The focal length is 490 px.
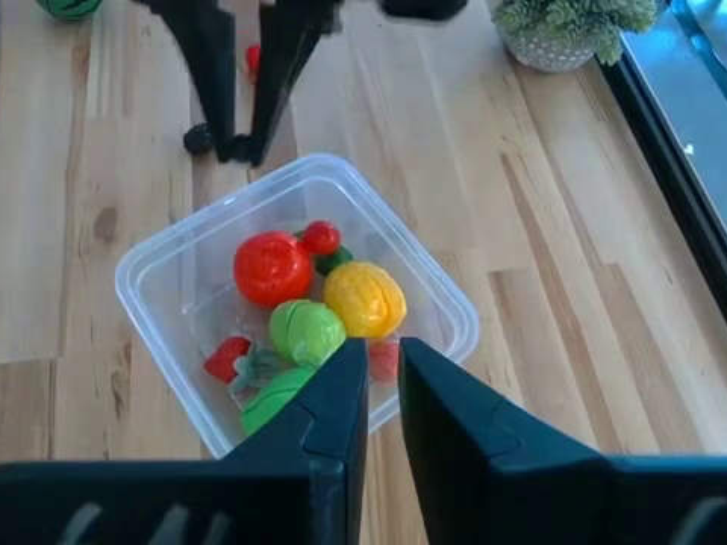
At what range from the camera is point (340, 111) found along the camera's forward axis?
47.2 centimetres

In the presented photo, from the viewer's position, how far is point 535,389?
0.373 meters

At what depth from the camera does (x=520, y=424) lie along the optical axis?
6.8cm

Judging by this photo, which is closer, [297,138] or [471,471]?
[471,471]

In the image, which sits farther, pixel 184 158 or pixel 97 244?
pixel 184 158

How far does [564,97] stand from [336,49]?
24.2 cm

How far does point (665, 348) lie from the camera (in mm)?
403

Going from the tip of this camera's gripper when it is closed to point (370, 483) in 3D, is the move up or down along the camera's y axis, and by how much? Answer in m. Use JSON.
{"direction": "down", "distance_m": 0.120}

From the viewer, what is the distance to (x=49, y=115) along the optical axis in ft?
1.398

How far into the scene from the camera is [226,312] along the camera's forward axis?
36.6 centimetres

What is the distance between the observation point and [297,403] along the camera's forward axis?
7.2 cm

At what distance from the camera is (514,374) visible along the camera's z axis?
1.235ft

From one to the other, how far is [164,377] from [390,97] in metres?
0.335

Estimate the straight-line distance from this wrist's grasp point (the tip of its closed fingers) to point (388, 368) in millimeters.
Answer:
249

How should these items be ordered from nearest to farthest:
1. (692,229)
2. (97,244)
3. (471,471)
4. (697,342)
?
(471,471) < (97,244) < (697,342) < (692,229)

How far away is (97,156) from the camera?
1.356ft

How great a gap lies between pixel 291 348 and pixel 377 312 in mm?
63

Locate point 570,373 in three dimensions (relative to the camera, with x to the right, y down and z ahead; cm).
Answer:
(15.8, 7.7, 38.3)

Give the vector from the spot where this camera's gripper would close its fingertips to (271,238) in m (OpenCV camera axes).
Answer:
(-0.070, -0.043, 0.240)

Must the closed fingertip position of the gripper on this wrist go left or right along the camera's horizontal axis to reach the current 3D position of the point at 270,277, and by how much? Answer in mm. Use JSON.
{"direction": "left", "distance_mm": 70}

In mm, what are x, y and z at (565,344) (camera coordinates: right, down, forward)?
(158, 57, 393)

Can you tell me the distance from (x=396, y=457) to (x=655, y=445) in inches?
7.62

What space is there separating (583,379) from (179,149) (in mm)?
387

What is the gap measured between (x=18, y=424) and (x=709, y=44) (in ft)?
9.096

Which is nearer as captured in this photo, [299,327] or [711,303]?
[299,327]

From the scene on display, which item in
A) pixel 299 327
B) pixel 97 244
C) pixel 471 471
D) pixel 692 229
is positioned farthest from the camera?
pixel 692 229

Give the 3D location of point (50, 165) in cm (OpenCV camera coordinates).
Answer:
(-26.9, -9.2, 40.3)
